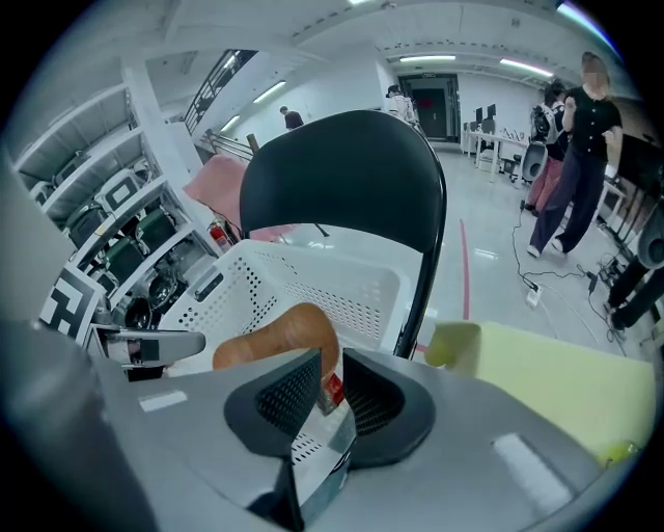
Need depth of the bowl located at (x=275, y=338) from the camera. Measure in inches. about 13.4 inches
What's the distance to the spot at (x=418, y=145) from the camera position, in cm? about 14.5 centimetres
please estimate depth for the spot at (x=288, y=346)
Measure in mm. about 335 millimetres
